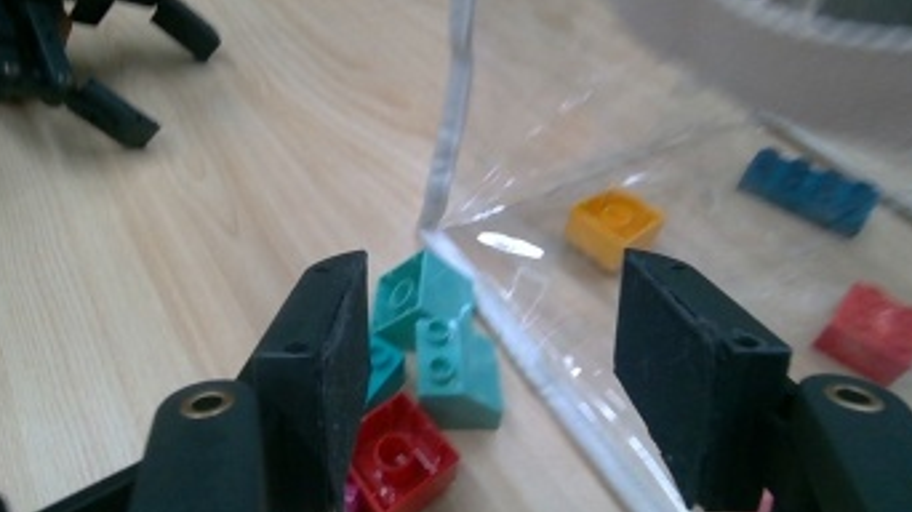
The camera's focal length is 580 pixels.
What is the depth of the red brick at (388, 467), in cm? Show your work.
Physical size ≈ 3.1 cm
Endpoints: (360, 492), (435, 427)
Size in the image = √((435 - 360)² + (492 - 427)²) = 99 px
Depth = focal length · physical size / size in the image = 580 · 3.1 / 99 = 18.2 cm
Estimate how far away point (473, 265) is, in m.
0.274
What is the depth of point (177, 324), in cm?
24.7
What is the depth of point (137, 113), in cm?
30.3
